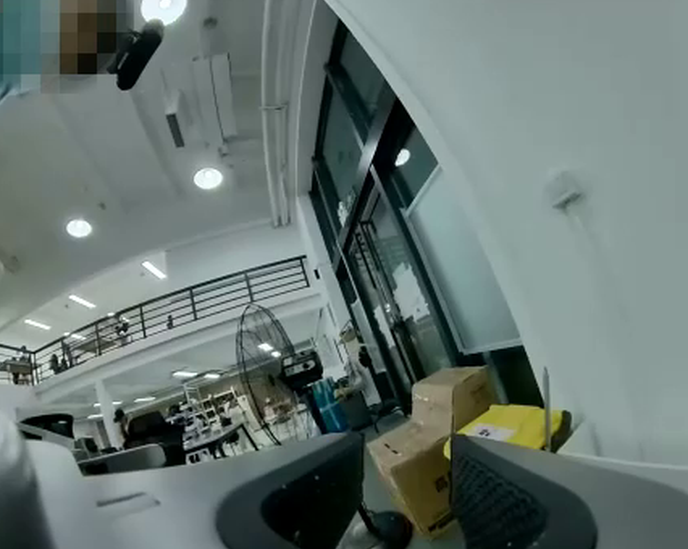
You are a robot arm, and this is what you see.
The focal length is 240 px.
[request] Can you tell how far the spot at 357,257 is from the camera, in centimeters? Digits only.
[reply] 339
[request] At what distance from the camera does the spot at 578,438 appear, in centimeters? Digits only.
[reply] 43
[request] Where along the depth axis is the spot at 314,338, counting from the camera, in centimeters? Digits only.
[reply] 539
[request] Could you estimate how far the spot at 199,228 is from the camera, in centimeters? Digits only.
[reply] 571
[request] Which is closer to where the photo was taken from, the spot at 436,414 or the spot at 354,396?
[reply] spot at 436,414
